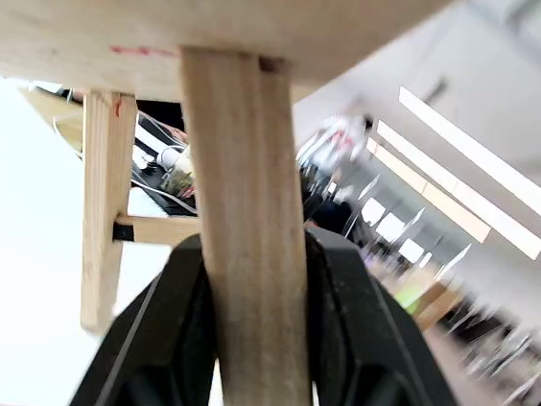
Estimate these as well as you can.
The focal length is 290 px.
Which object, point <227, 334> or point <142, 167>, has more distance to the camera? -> point <142, 167>
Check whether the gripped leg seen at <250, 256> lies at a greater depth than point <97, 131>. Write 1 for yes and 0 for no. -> 0
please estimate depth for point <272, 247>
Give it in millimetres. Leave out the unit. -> 66
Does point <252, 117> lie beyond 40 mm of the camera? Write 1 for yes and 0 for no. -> 1
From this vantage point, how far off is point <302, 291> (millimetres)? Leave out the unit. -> 68
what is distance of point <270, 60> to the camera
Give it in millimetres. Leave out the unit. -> 69
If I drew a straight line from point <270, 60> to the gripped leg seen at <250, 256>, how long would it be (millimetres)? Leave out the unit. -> 45
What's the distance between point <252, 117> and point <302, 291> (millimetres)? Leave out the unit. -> 41
